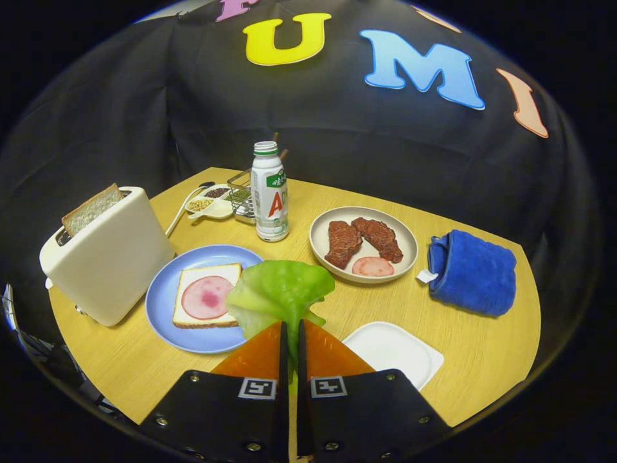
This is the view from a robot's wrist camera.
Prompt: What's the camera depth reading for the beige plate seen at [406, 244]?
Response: It's about 0.370 m away.

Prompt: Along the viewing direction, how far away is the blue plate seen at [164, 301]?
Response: Close to 0.259 m.

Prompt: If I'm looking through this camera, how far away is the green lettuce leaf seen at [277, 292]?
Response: About 0.151 m.

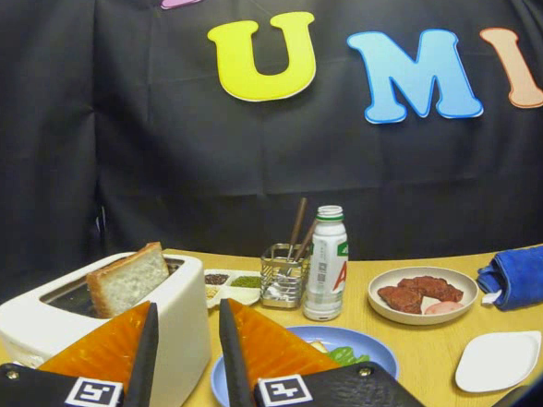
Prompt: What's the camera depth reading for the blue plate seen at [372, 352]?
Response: It's about 0.327 m away.

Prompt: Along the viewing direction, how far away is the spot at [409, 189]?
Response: Close to 0.741 m.

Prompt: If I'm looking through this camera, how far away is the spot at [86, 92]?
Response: About 0.877 m.

